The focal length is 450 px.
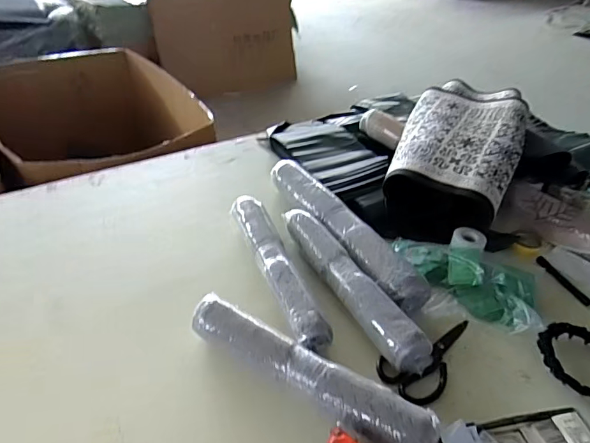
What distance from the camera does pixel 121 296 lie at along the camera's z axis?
850 mm

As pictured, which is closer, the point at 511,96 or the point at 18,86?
the point at 511,96

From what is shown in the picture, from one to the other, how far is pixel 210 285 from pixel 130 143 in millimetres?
1289

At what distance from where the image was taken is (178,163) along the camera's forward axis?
1179mm

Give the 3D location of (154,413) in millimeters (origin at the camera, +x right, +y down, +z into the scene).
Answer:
(-205, 281, 659)

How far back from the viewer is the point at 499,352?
0.768 meters

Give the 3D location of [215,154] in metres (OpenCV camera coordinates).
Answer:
(-0.214, -0.179, 1.215)

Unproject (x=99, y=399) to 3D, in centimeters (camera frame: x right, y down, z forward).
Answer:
(-29.4, 26.8, 67.9)

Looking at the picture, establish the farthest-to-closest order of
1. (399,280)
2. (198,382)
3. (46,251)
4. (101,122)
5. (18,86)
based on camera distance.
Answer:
(101,122) > (18,86) > (46,251) > (399,280) > (198,382)

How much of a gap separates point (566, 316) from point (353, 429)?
47.3 cm

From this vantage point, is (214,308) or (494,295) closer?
(214,308)

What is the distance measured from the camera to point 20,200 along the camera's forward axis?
1022 mm

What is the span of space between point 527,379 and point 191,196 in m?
0.779

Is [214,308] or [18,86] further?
[18,86]

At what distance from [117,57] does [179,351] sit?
1435 millimetres

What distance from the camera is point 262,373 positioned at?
681mm

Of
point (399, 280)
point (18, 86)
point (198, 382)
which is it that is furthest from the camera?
point (18, 86)

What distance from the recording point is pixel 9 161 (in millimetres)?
1125

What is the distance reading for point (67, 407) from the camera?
665mm

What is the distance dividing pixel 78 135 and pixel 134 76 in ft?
1.117

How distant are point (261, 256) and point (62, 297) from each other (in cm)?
37.6

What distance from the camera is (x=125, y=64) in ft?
5.893

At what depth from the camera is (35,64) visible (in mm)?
1665
